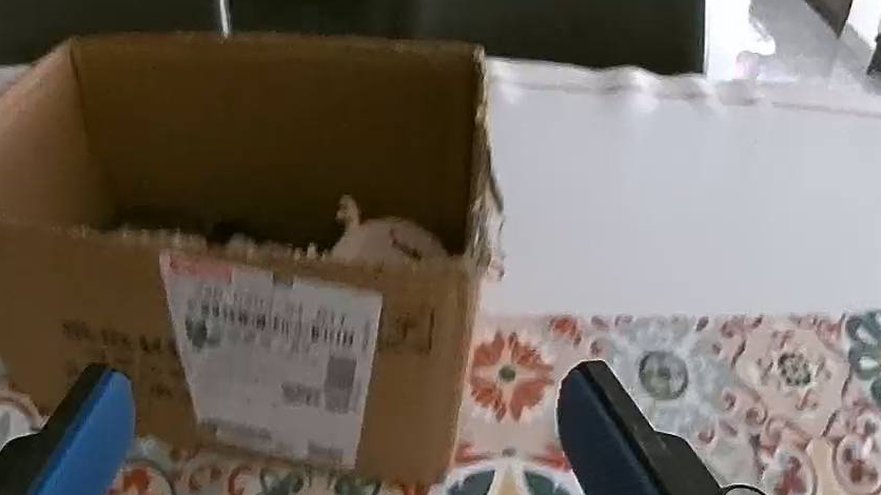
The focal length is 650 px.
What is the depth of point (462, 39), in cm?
74.3
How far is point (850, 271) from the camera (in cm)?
35.8
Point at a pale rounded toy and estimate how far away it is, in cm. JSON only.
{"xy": [389, 237], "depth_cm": 33.6}
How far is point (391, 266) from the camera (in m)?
0.190
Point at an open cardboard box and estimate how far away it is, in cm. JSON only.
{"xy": [231, 305], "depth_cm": 21.6}
